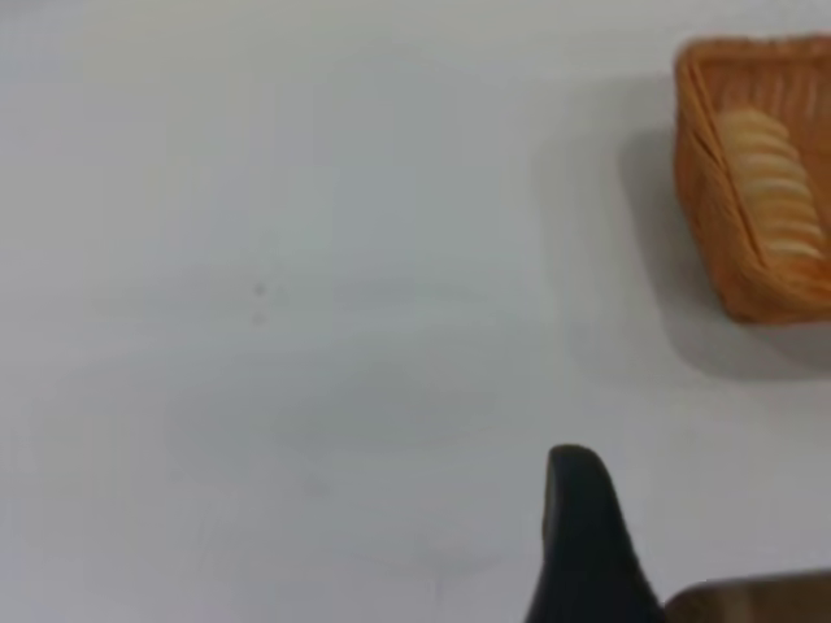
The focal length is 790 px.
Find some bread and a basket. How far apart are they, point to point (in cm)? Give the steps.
Bread: pixel (773, 182), depth ~ 48.4 cm
Basket: pixel (727, 247), depth ~ 44.9 cm
Difference across the image ~ 5.8 cm
Depth difference = 48.4 - 44.9 = 3.5 cm
Straight-line distance = sqrt(difference across the image**2 + depth difference**2) = sqrt(5.8**2 + 3.5**2) = 6.8 cm
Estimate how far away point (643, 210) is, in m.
0.547
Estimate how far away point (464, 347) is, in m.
0.485
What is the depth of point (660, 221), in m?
0.543
